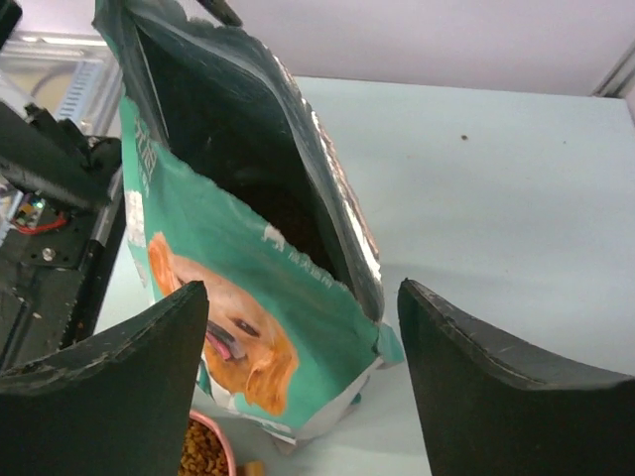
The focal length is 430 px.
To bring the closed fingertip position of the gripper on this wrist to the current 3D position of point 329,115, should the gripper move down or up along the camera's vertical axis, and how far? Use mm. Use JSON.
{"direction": "up", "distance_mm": 200}

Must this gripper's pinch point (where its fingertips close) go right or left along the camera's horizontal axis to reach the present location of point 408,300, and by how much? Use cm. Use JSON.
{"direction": "right", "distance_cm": 3.4}

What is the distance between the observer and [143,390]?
90 mm

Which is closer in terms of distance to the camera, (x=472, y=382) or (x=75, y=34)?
(x=472, y=382)

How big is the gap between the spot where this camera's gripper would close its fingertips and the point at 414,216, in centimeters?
43.7

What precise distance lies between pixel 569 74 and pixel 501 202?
0.29 meters

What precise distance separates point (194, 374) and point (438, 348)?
2.92 inches

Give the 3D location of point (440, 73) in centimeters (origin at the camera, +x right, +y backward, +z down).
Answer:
(20.3, -71.5, -27.3)

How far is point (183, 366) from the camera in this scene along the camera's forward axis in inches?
4.66

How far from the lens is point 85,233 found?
1.721ft

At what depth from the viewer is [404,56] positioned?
2.269 feet

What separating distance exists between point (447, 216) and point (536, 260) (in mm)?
120

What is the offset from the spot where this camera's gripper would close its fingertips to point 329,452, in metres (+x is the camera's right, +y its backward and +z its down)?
(0.018, -0.281, 0.200)

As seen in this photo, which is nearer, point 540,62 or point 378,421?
point 378,421

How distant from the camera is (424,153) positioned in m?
0.61

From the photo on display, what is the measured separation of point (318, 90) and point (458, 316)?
1.987 feet

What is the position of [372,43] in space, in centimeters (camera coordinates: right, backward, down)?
(8.6, -67.4, -30.7)

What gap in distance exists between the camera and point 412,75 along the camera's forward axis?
72.4cm

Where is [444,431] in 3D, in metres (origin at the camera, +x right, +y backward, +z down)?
(0.031, -0.104, 0.047)

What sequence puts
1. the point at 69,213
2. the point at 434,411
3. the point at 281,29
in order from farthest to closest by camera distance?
1. the point at 281,29
2. the point at 69,213
3. the point at 434,411

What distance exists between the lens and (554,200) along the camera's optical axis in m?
0.58

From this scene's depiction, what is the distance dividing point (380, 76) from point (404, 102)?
0.337 feet

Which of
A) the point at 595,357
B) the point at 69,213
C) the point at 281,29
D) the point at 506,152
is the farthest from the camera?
the point at 281,29

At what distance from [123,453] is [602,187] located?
0.68 m

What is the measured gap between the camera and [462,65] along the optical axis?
69.7 cm

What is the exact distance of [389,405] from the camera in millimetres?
455
